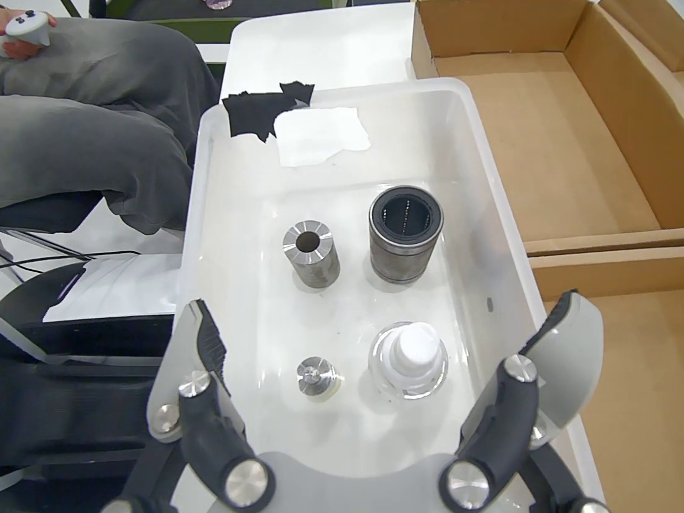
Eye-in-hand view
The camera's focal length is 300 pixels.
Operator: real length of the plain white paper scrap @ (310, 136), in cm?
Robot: 7.1 cm
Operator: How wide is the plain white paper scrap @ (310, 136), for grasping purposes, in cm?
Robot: 4.4 cm
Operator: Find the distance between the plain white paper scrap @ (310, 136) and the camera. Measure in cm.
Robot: 24.0 cm
